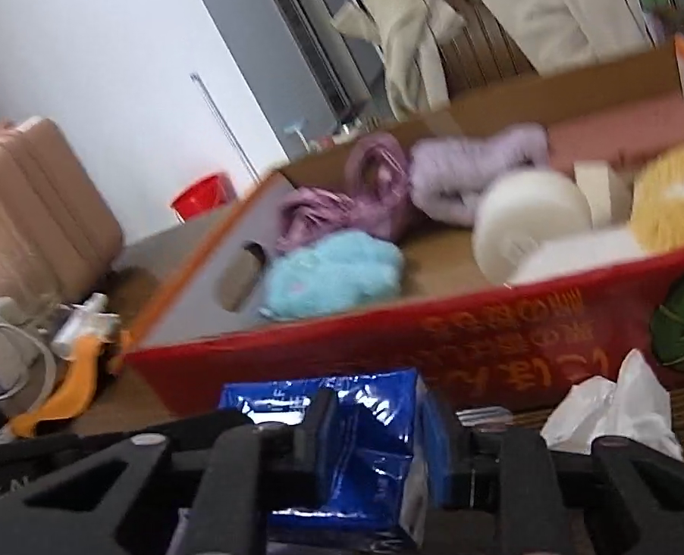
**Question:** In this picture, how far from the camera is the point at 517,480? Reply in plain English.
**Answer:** From the viewpoint of this photo, the point at 517,480 is 7.7 centimeters away.

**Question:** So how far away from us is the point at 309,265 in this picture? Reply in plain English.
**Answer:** The distance between the lens and the point at 309,265 is 34.3 centimeters.

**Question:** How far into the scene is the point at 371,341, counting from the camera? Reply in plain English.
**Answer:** The distance from the camera to the point at 371,341 is 21.5 centimeters.

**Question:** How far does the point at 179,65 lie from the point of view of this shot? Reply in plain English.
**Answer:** From the lens, the point at 179,65 is about 266.4 centimeters away.

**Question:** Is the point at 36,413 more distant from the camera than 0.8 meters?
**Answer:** Nope.

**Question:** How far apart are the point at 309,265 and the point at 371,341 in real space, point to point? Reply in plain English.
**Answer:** The vector from the point at 309,265 to the point at 371,341 has a length of 13.5 centimeters.

